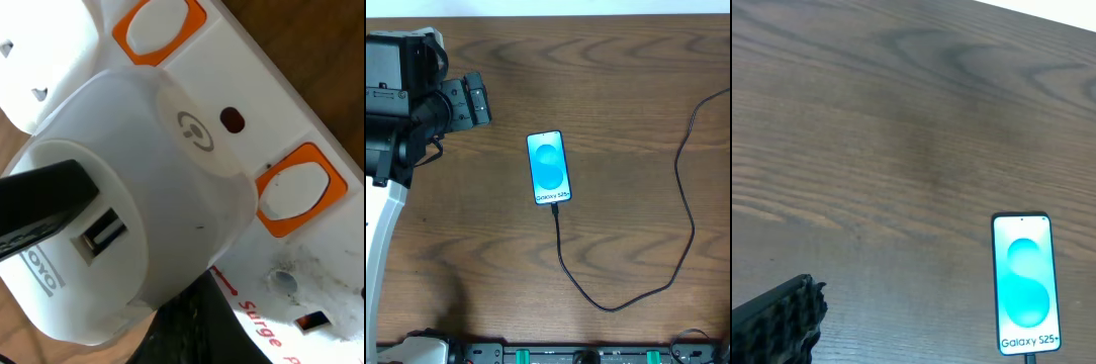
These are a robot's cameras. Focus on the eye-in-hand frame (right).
camera depth of the worktop at (850, 120) - 41.8 cm
the point at (818, 95) depth value - 42.4 cm
range to the point at (940, 105) - 42.7 cm
straight-line distance the worktop at (850, 120) to the point at (993, 155) - 18.2 cm
